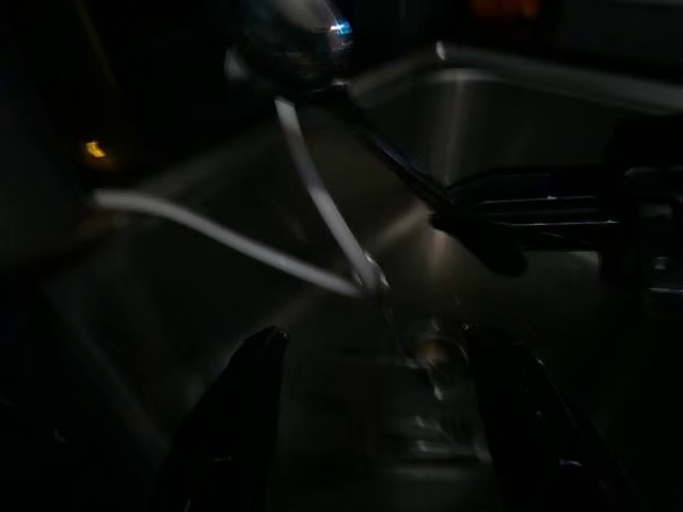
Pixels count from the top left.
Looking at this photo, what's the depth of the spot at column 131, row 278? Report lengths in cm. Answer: 31 centimeters
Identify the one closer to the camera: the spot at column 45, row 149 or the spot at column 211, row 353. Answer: the spot at column 45, row 149
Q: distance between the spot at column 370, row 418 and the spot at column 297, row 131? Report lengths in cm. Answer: 28 centimeters
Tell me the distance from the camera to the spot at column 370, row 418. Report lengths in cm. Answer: 40 centimeters
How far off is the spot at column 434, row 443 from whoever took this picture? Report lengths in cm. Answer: 38 centimeters
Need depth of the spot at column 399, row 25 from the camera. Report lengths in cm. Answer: 50 centimeters
